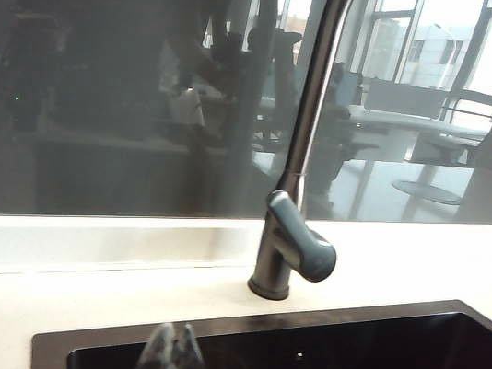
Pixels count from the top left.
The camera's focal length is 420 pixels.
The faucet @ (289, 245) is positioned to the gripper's right.
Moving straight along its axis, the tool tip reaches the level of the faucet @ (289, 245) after 10 inches.
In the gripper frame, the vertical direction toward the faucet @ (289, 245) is down.
